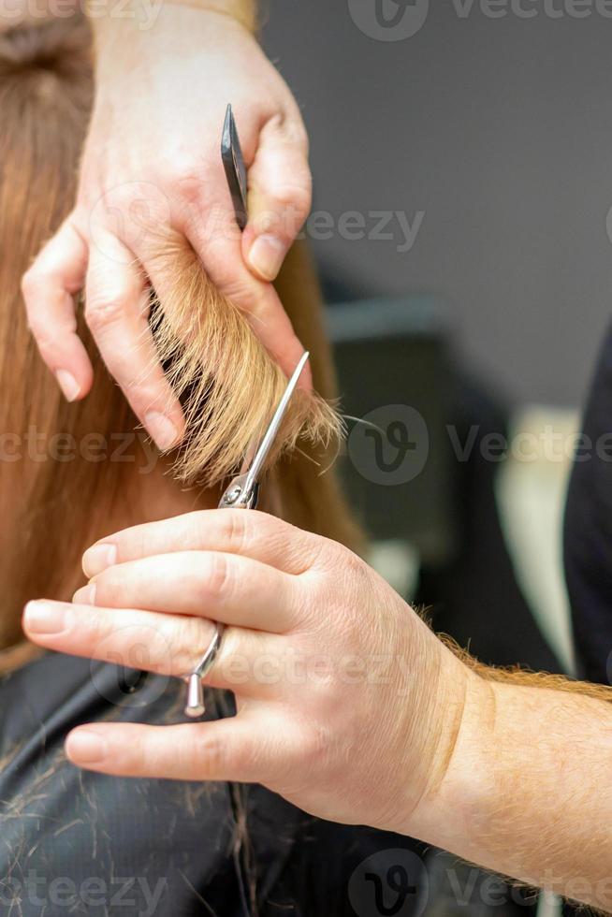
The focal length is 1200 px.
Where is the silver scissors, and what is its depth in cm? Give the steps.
Position in the image: (241, 501)
Endpoints: (188, 714), (306, 352)
Size in pixels = √((306 − 188)² + (714 − 352)²) = 381 px
True size ≈ 15.0 cm
Depth = focal length × true size ÷ size in pixels = 1200 × 15.0 ÷ 381 = 47.2 cm
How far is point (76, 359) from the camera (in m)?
0.541
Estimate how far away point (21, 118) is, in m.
0.558
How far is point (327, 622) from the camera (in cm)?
42.6
